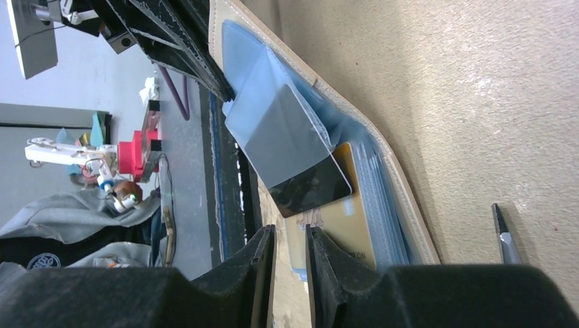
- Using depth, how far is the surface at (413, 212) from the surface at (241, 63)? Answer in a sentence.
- The distance of the surface at (413, 212) from the surface at (241, 63) is about 11.0 centimeters.
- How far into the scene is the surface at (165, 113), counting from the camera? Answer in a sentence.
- The camera is separated from the surface at (165, 113) by 69.8 centimeters.
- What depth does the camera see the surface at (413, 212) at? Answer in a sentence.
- The z-distance from the camera to the surface at (413, 212) is 11.7 centimeters.
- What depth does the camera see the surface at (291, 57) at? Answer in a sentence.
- Measured from the camera, the surface at (291, 57) is 13.3 centimeters away.
